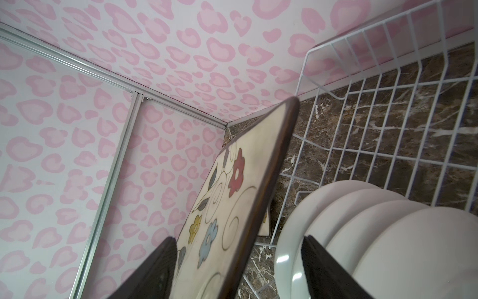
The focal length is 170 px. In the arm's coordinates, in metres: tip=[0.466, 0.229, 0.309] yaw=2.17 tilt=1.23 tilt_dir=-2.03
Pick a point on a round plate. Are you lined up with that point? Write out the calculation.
Round plate: at (332, 191)
Where the gripper would land if it went straight down: (342, 247)
Gap right in the picture ≈ -0.005 m
Gap up in the picture ≈ 0.053 m
Picture right, in the arm's axes = (cos(yaw), sin(yaw)) = (cos(2.17), sin(2.17)) = (-0.564, 0.826)
Picture up, in the arm's axes = (-sin(yaw), cos(yaw)) = (-0.826, -0.564)
Move = gap right × picture right + gap up × picture up = -0.005 × (-0.564, 0.826) + 0.053 × (-0.826, -0.564) = (-0.041, -0.034) m
Goal = tip + move = (0.466, 0.229) + (-0.041, -0.034) = (0.425, 0.195) m
Length of the move = √((-0.041)² + (-0.034)²) = 0.053 m
Lined up (within 0.02 m)? 0.053 ≥ 0.02, so no
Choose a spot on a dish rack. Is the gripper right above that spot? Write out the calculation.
Dish rack: at (397, 83)
Where the gripper would land if it went straight down: (342, 247)
Gap right in the picture ≈ 0.083 m
Gap up in the picture ≈ 0.245 m
Picture right, in the arm's axes = (cos(yaw), sin(yaw)) = (cos(2.17), sin(2.17)) = (-0.564, 0.826)
Picture up, in the arm's axes = (-sin(yaw), cos(yaw)) = (-0.826, -0.564)
Move = gap right × picture right + gap up × picture up = 0.083 × (-0.564, 0.826) + 0.245 × (-0.826, -0.564) = (-0.249, -0.070) m
Goal = tip + move = (0.466, 0.229) + (-0.249, -0.070) = (0.217, 0.159) m
Length of the move = √((-0.249)² + (-0.070)²) = 0.259 m
Lined up (within 0.02 m)? 0.259 ≥ 0.02, so no
